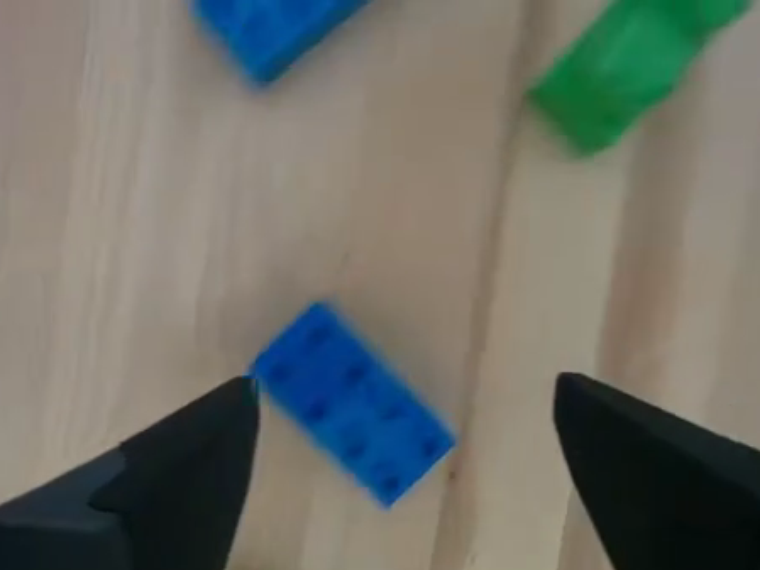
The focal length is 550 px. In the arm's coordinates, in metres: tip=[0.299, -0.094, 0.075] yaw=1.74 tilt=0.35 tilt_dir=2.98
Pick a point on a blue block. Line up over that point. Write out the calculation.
Blue block: pixel (334, 386)
Spot straight below the gripper: (363, 365)
Offset right in the picture ≈ -0.010 m
Offset up in the picture ≈ -0.006 m
Picture right, in the arm's axes = (cos(yaw), sin(yaw)) = (cos(1.74), sin(1.74)) = (-0.168, 0.986)
Picture up, in the arm's axes = (-sin(yaw), cos(yaw)) = (-0.986, -0.168)
Move = offset right · picture right + offset up · picture up = -0.010 · (-0.168, 0.986) + (-0.006) · (-0.986, -0.168) = (0.008, -0.009) m
New position = tip + move = (0.299, -0.094) + (0.008, -0.009) = (0.307, -0.103) m
Length of the move = √(0.008² + (-0.009)²) = 0.012 m
Lined up already (within 0.02 m)? 0.012 < 0.02, so yes
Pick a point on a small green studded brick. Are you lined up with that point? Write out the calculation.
Small green studded brick: pixel (623, 66)
Spot straight below the gripper: (363, 365)
Offset right in the picture ≈ 0.078 m
Offset up in the picture ≈ 0.092 m
Picture right, in the arm's axes = (cos(yaw), sin(yaw)) = (cos(1.74), sin(1.74)) = (-0.168, 0.986)
Picture up, in the arm's axes = (-sin(yaw), cos(yaw)) = (-0.986, -0.168)
Move = offset right · picture right + offset up · picture up = 0.078 · (-0.168, 0.986) + 0.092 · (-0.986, -0.168) = (-0.104, 0.061) m
New position = tip + move = (0.299, -0.094) + (-0.104, 0.061) = (0.195, -0.033) m
Length of the move = √((-0.104)² + 0.061²) = 0.121 m
Lined up (within 0.02 m)? 0.121 ≥ 0.02, so no
